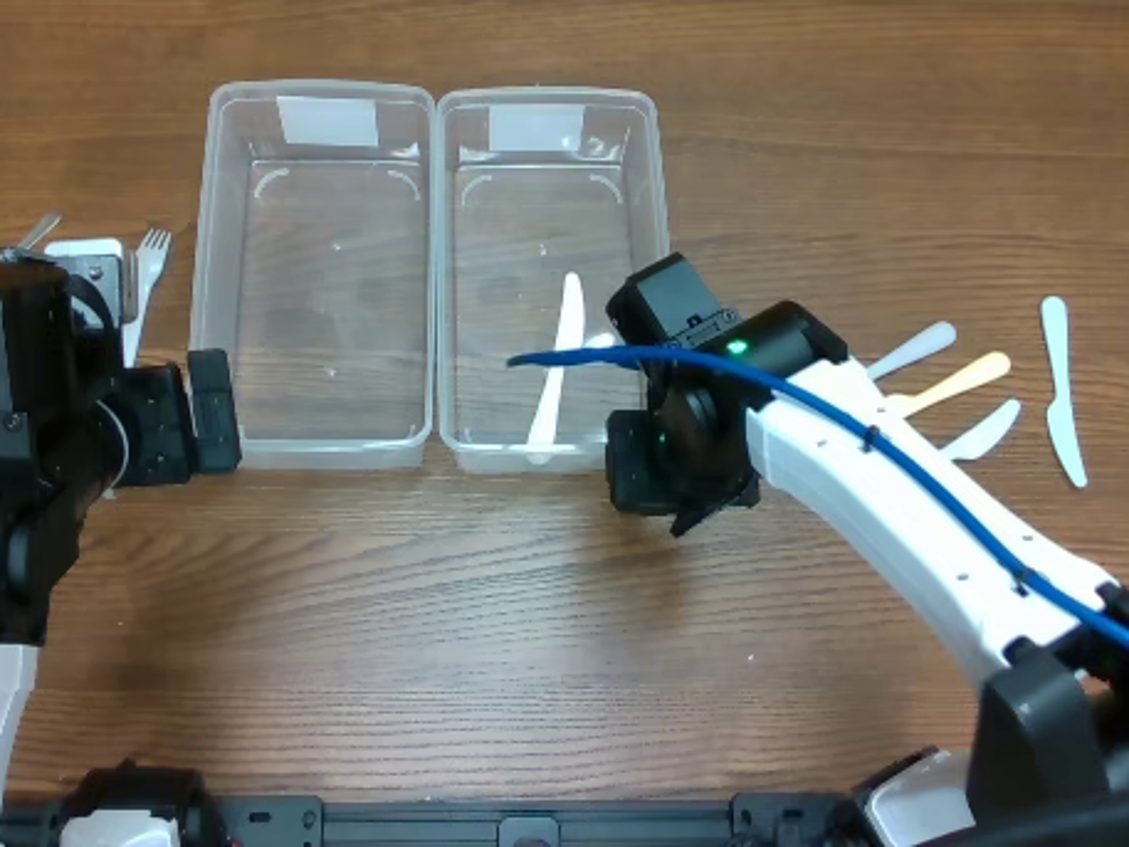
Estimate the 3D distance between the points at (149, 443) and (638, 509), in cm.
31.5
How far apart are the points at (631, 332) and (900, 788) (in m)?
0.313
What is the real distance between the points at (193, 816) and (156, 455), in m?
0.245
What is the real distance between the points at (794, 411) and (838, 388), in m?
0.026
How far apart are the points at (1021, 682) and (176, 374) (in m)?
0.421
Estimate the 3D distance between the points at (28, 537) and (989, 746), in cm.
38.9
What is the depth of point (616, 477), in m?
0.742
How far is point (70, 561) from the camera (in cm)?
47.1
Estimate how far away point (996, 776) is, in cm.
46.4
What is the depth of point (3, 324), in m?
0.453
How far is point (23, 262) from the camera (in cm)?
51.5
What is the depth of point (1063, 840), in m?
0.438
